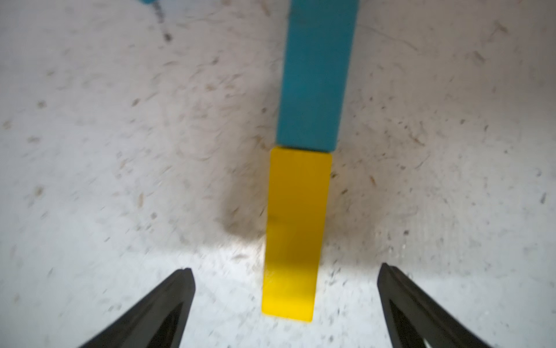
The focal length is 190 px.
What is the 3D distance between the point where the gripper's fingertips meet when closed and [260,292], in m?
0.036

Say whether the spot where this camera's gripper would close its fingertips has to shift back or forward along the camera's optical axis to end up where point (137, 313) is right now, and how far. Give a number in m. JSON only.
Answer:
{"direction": "back", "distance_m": 0.025}

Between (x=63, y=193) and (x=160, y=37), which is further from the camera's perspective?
(x=63, y=193)

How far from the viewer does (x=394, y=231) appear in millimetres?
109

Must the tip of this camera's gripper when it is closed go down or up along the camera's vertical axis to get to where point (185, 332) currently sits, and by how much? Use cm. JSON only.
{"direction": "down", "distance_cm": 5.1}

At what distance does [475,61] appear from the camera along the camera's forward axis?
9.0 centimetres

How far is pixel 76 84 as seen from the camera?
0.111m

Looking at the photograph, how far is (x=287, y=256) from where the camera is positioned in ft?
0.337

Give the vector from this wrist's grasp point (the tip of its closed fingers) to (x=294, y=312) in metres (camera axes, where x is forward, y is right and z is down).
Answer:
(0.012, 0.009, 0.021)

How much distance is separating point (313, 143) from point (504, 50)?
94 mm

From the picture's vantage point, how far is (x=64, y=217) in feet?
0.416

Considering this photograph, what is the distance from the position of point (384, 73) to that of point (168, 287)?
0.447 ft

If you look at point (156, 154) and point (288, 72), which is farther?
point (156, 154)

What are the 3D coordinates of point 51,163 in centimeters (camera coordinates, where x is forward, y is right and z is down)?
(12.2, -14.2, -0.5)

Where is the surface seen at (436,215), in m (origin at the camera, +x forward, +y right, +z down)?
(0.104, 0.085, 0.022)

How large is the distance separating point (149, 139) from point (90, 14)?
0.067 meters

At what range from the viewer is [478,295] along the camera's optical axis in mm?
109

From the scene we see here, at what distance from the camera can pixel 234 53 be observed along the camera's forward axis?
0.100 meters

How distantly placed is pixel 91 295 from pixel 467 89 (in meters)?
0.252

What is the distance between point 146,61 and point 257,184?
0.086 metres

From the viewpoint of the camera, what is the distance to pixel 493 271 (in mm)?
106

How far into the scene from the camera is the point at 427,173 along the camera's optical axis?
3.97 inches

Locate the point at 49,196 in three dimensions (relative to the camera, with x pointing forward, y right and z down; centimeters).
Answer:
(12.6, -14.8, 1.5)

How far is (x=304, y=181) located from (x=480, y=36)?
100 millimetres
